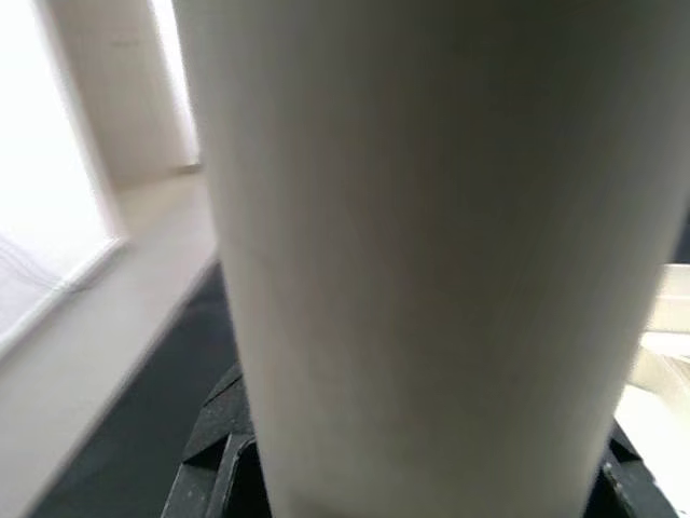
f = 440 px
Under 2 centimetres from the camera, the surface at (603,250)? No.
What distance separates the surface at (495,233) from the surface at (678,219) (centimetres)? 2 centimetres.
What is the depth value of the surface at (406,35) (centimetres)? 4 centimetres.
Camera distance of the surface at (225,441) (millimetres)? 66 millimetres.
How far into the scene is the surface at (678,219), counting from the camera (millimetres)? 46 millimetres.
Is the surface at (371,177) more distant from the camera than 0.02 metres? Yes.
